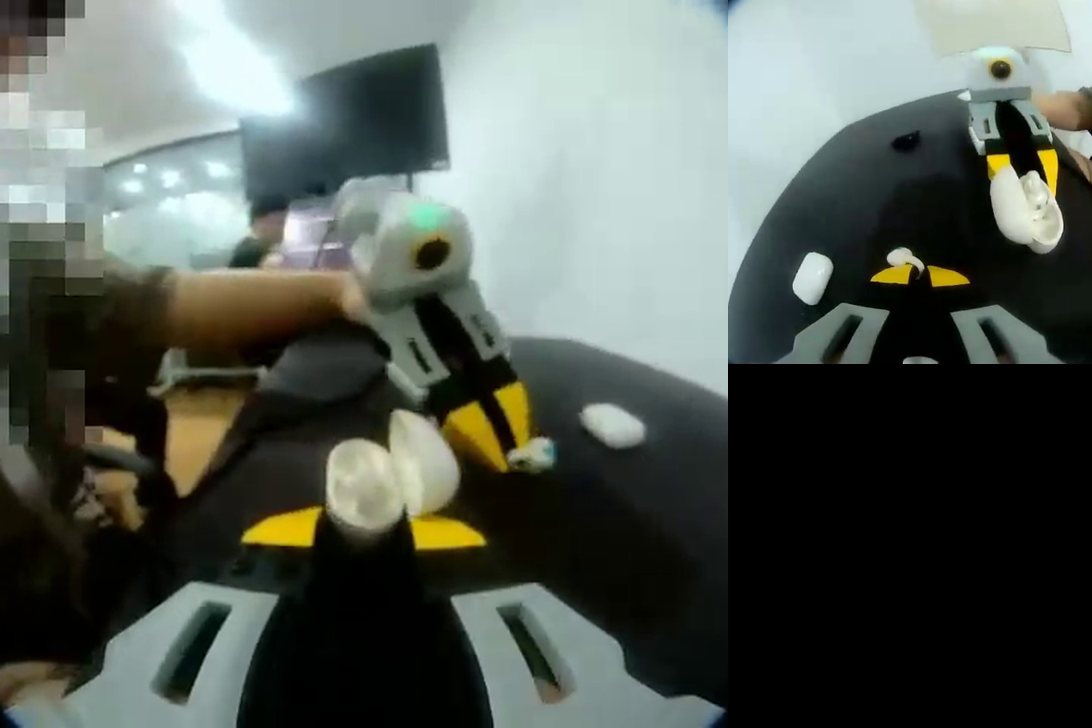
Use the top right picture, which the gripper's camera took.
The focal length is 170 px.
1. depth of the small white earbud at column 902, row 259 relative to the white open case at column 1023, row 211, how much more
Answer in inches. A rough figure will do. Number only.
1
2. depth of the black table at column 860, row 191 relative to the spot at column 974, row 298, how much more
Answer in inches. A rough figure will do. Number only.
7
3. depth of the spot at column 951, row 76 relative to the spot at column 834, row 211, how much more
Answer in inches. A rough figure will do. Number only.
12
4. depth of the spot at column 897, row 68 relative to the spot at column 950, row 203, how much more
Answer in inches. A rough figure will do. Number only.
16
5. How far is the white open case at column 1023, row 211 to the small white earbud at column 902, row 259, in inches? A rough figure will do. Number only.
3
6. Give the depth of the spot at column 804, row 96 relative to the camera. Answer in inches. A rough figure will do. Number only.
21
